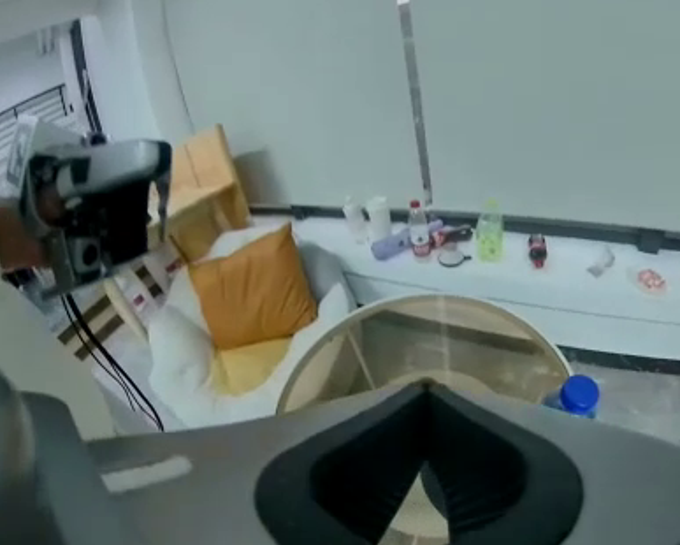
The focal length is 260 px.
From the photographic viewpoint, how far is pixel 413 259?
936 millimetres

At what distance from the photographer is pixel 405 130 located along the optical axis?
2.793 ft

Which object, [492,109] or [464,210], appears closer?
[492,109]

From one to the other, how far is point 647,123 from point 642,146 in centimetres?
7.0

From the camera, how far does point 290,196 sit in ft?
4.771

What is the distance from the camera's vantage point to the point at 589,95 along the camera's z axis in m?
0.416

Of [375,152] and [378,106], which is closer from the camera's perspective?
[378,106]

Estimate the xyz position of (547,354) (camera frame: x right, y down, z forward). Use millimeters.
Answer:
(413, 183, 429)

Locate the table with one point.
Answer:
(447, 333)

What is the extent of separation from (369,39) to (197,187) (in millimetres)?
1102

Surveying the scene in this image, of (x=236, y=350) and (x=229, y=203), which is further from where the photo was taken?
(x=229, y=203)

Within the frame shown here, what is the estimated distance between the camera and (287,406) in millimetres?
588

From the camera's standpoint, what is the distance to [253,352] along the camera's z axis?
1.072m

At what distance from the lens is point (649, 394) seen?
483 millimetres

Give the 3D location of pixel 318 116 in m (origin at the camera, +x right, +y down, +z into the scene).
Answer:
(-0.118, -0.641, 1.045)

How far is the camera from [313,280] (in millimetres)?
1046

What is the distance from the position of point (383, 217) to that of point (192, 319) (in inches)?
36.21

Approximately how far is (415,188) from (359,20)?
648 mm
